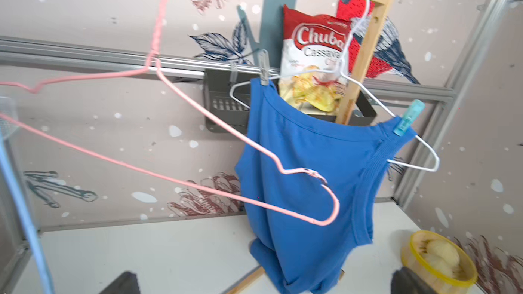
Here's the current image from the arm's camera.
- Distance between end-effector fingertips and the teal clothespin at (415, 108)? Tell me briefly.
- Approximately 38.1 cm.
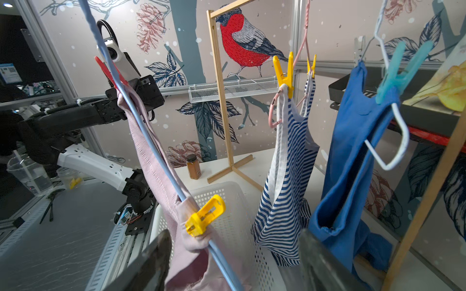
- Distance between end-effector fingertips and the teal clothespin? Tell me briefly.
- Approximately 20.2 cm.
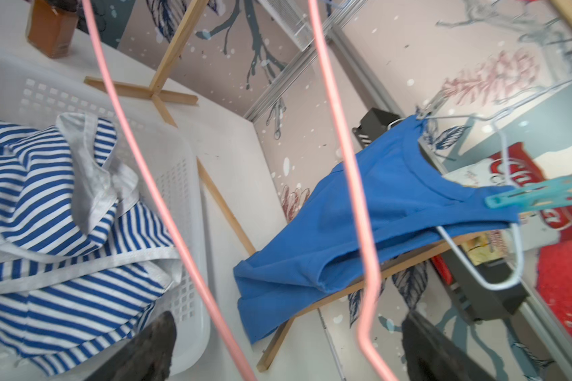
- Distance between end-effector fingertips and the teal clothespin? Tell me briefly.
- Approximately 24.2 cm.
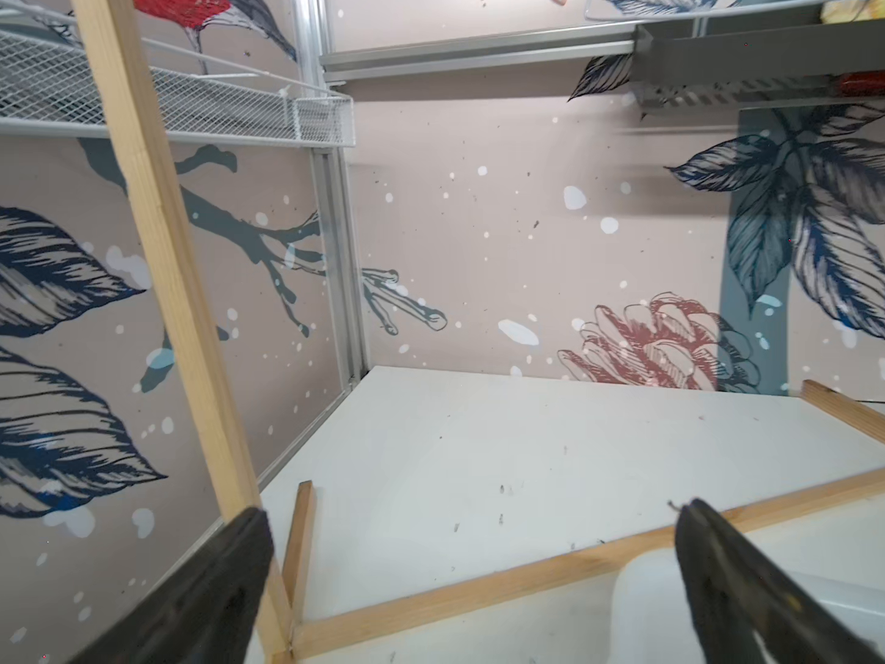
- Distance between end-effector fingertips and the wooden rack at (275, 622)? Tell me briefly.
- Approximately 23.0 cm.
